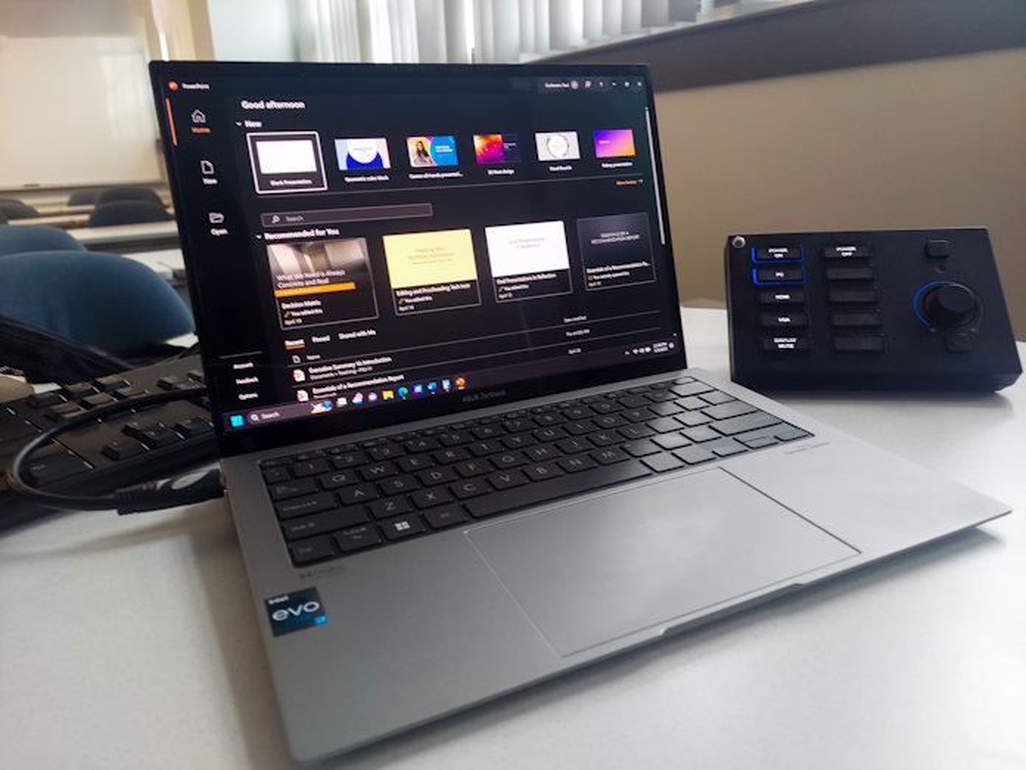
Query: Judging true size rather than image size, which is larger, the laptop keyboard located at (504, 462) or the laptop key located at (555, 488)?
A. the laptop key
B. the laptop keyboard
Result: B
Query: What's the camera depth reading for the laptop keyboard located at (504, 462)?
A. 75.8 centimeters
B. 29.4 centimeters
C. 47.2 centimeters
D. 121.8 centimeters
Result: C
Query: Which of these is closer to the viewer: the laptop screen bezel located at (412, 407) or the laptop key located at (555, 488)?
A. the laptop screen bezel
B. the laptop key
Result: B
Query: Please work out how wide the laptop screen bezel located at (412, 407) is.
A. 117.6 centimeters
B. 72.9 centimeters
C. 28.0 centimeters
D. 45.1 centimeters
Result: C
